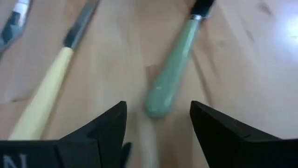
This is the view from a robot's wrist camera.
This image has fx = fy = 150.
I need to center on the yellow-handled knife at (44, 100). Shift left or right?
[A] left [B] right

[A] left

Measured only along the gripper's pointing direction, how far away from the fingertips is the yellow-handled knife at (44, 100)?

0.013 m.

